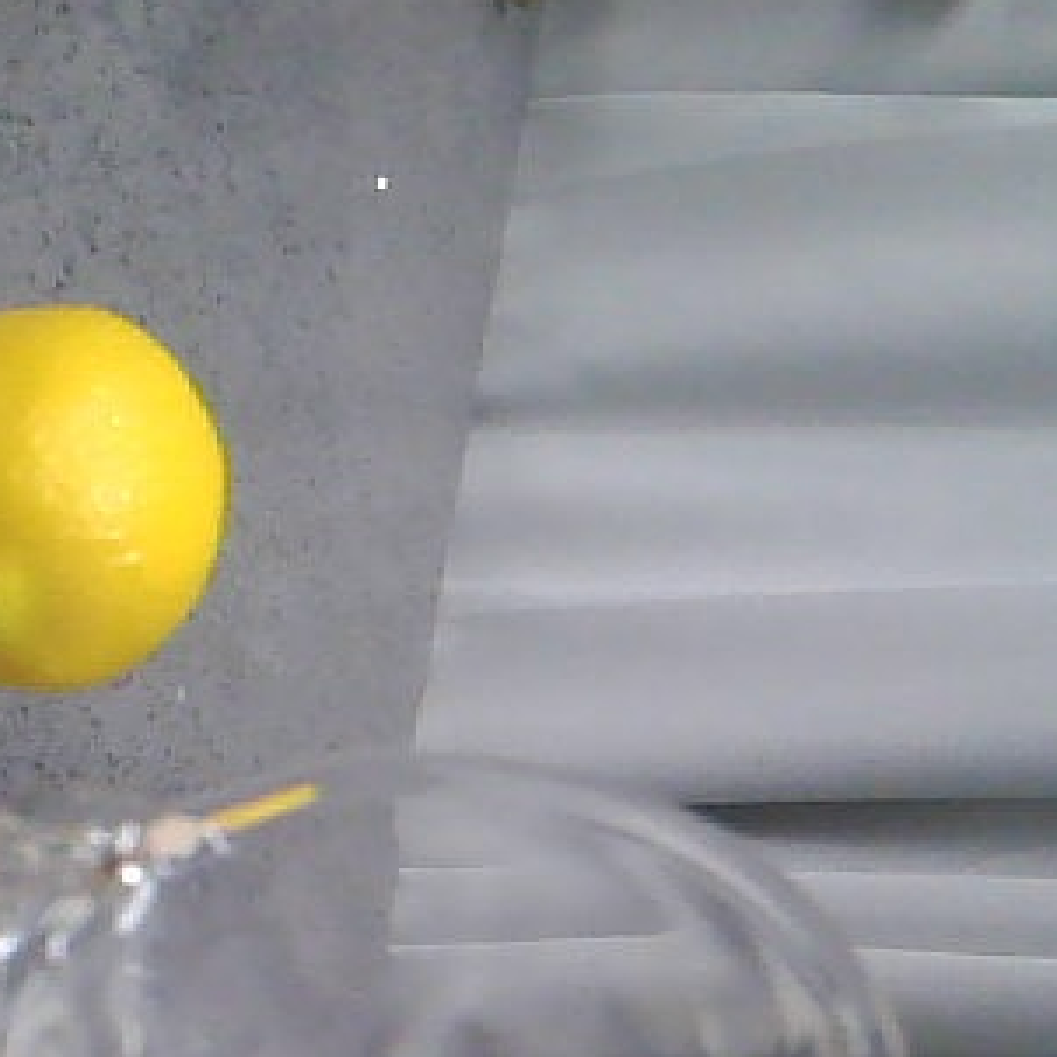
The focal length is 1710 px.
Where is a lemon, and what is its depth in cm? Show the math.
Location: (43, 449)
Edge pixels: (8, 312), (105, 678)
Size in the image = sqrt((105 - 8)^2 + (678 - 312)^2) = 379 px
Physical size: about 6.8 cm
Depth = focal length * physical size / size in the image = 1710 * 6.8 / 379 = 30.7 cm
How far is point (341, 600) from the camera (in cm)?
61.2
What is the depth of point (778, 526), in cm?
71.7
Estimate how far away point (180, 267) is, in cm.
48.9
